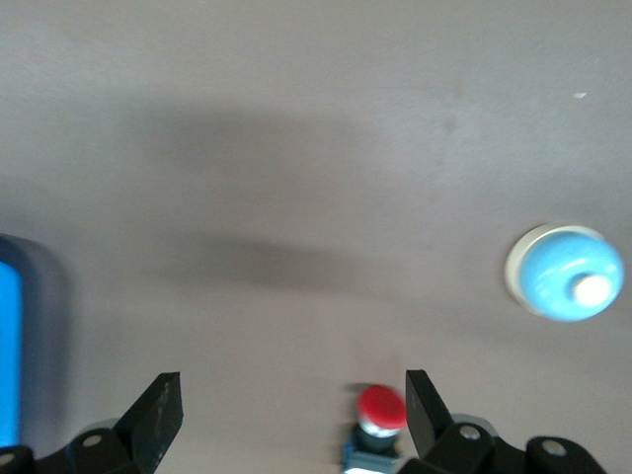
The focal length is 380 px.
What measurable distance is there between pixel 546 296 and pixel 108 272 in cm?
30.0

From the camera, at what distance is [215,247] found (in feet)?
0.89

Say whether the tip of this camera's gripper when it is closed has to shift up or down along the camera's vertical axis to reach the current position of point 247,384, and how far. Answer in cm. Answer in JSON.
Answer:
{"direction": "down", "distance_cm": 5.4}

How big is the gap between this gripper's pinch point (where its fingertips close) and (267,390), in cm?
14.8

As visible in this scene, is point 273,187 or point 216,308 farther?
point 216,308

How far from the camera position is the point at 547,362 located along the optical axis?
27.9cm

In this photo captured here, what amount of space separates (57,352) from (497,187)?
0.35m

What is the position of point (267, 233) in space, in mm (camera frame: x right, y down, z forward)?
(-36, -4, 266)

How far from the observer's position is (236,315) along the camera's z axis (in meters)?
0.28

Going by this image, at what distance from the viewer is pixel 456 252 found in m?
0.26

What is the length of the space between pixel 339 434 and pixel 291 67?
0.27 metres

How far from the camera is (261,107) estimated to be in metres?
0.25

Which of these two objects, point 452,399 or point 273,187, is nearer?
point 273,187

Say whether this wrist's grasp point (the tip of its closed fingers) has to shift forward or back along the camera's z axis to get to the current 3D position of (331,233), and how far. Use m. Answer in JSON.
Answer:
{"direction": "forward", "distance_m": 0.100}

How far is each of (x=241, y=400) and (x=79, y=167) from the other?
0.21 meters

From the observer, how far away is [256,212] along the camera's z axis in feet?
0.86

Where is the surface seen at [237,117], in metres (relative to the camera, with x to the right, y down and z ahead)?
(-0.053, -0.079, 0.248)

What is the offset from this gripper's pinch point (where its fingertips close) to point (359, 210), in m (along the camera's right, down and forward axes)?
(0.039, -0.079, 0.095)

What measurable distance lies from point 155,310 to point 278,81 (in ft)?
0.61

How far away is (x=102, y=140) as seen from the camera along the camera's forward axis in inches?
10.09

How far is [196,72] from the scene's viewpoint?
0.24 meters

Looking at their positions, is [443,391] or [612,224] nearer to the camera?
[612,224]

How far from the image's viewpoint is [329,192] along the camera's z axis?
0.26 m

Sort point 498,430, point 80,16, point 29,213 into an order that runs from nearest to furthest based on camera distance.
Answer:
point 80,16 → point 29,213 → point 498,430

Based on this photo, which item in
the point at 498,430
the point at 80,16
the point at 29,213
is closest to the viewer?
the point at 80,16

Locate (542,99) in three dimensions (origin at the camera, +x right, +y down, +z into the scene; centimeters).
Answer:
(14.0, -8.7, 23.6)

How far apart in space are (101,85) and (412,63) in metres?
0.20
